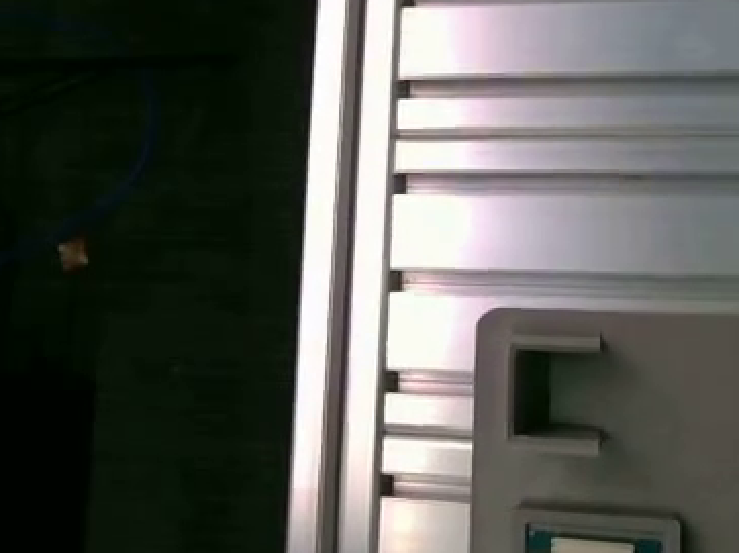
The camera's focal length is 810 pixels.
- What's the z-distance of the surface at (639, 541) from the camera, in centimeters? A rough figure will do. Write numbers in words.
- thirty centimetres
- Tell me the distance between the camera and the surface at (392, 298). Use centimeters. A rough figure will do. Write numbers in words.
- thirty-three centimetres
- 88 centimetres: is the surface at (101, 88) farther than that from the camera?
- yes
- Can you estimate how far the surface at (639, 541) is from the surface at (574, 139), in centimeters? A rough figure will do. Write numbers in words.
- fifteen centimetres
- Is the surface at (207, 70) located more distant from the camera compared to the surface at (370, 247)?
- yes
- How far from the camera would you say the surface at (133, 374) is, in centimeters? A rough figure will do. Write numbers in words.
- one hundred twenty-eight centimetres
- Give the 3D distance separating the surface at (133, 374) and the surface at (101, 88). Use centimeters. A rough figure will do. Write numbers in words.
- forty-four centimetres
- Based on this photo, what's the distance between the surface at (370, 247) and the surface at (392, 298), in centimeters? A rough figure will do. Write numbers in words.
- two centimetres
